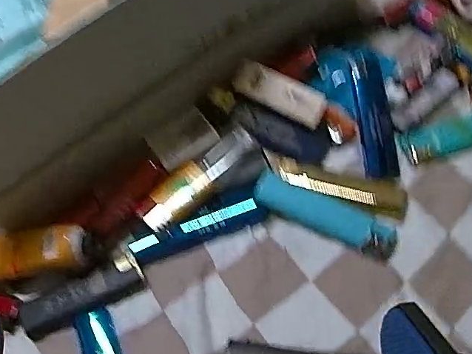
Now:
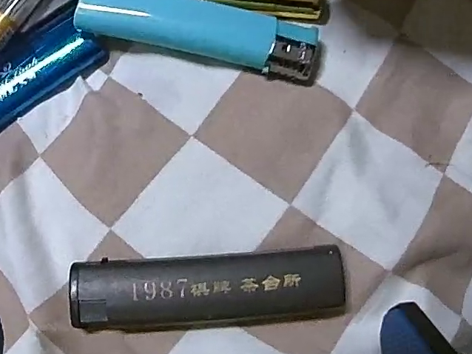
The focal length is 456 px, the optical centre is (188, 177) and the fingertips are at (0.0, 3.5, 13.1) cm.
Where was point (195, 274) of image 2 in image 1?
out of view
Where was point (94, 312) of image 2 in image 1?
out of view
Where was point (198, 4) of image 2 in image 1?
[330, 201]
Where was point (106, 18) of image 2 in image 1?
[275, 199]
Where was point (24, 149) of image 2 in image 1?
[208, 265]
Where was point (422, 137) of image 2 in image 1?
[445, 303]
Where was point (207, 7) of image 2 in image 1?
[335, 204]
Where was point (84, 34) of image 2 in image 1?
[257, 203]
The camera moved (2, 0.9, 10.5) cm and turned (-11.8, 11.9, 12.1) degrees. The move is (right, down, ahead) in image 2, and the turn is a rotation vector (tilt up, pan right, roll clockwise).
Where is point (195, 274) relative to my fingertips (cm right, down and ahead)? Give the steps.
In image 1: out of view, so can't triangulate
Depth ≈ 12.6 cm
Right of the camera = (x − centre x) × depth ÷ focal length = (195 − 188) × 12.6 ÷ 456 = 0.2 cm
Down from the camera = (y − centre y) × depth ÷ focal length = (274 − 177) × 12.6 ÷ 456 = 2.7 cm
Offset = (right, down, depth) − fingertips = (0.2, 2.7, 12.6) − (0.0, 3.5, 13.1) = (0.2, -0.8, -0.5) cm
If I closed now, would that point be between the fingertips? yes
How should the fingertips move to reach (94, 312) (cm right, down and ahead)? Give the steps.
In image 1: out of view, so can't triangulate
Depth ≈ 12.5 cm
Right of the camera ≈ -2.7 cm
Down from the camera ≈ 3.9 cm
Offset = (right, down, depth) − fingertips = (-2.7, 3.9, 12.5) − (0.0, 3.5, 13.1) = (-2.7, 0.4, -0.6) cm
If I closed now, would that point be between the fingertips? maybe
